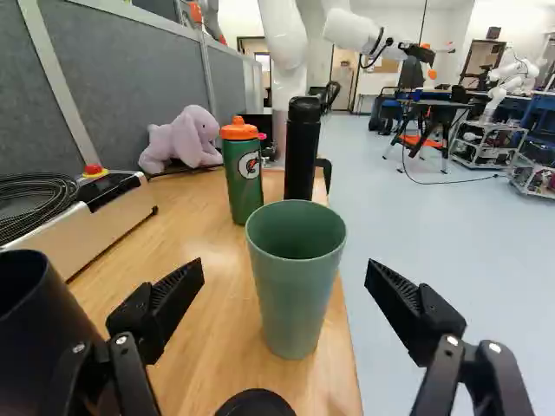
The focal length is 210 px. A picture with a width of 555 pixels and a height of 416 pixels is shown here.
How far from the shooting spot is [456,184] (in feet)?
7.901

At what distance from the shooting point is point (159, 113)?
79.6 centimetres

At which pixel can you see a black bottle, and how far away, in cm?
(302,152), 45.9 cm

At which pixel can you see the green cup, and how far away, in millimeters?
(296, 282), 155 millimeters

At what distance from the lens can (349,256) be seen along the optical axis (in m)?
1.361

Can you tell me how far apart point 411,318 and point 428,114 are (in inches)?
125.52

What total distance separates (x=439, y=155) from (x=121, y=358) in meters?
4.319

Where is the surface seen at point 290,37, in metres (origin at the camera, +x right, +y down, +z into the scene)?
(0.015, -0.518, 0.596)

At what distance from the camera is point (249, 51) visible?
6.178 meters

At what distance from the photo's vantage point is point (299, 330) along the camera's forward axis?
0.648ft

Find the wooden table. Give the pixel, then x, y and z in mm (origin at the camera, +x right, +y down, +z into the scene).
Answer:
(217, 329), at (-89, 147, 268)

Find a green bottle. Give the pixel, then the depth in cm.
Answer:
(243, 178), 41.2 cm

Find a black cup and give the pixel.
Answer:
[35,325]

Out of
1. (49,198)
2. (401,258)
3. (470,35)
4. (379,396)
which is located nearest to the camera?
(49,198)

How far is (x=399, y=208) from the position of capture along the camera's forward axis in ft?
6.297

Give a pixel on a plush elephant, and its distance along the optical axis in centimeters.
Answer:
[184,139], 65.6 centimeters

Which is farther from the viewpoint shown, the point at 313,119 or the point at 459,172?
the point at 459,172

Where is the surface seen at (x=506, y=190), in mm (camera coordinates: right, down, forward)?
(2492, -294, 2296)

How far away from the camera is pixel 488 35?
17.814ft

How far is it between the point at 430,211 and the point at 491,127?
1.899m

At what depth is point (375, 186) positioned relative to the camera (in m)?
2.340

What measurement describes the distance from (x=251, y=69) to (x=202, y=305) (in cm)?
232.1

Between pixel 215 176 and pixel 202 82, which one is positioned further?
pixel 202 82
